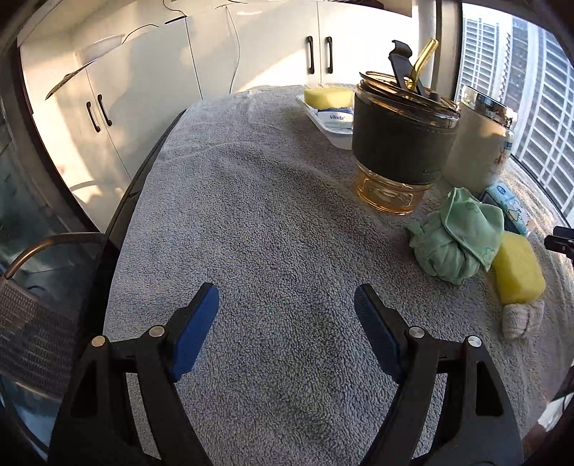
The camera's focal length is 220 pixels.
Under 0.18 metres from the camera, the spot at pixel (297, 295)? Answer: Yes
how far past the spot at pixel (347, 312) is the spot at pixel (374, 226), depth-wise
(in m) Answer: 0.044 metres
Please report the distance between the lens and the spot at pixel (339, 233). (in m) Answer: 0.173 metres
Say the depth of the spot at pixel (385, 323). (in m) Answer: 0.077 metres
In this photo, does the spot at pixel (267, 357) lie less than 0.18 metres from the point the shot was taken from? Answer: Yes
